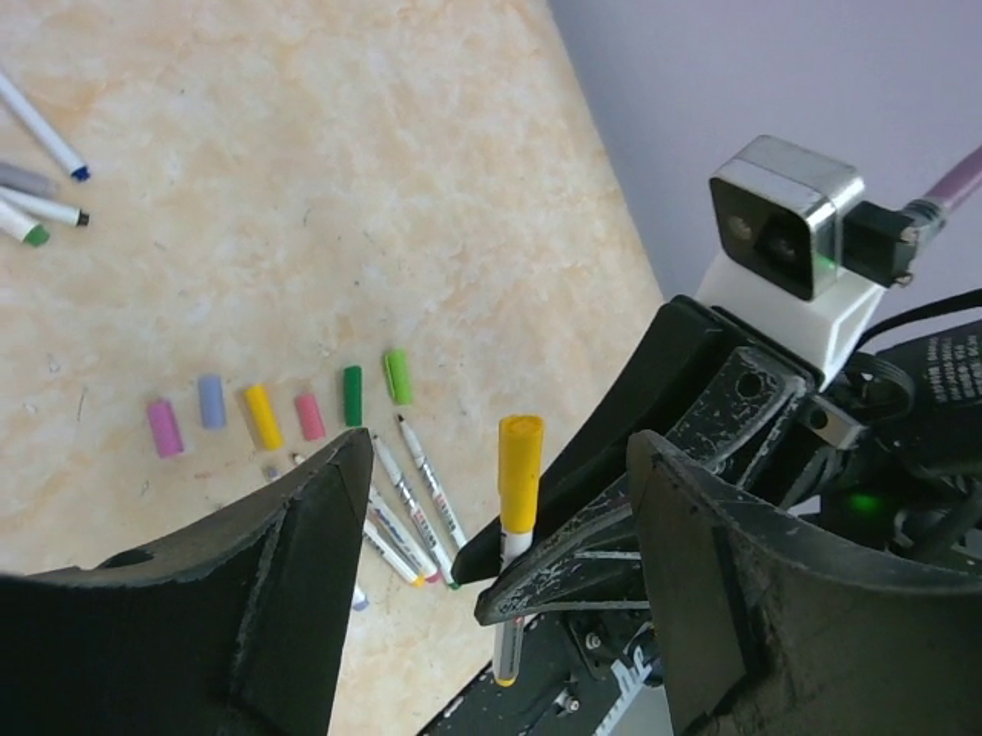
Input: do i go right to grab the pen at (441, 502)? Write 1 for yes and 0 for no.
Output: 0
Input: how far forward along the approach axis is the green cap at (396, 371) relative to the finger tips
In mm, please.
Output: Approximately 204 mm
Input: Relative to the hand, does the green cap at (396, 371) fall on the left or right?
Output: Left
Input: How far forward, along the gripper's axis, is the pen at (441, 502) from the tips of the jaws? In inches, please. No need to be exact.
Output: Approximately 5 in
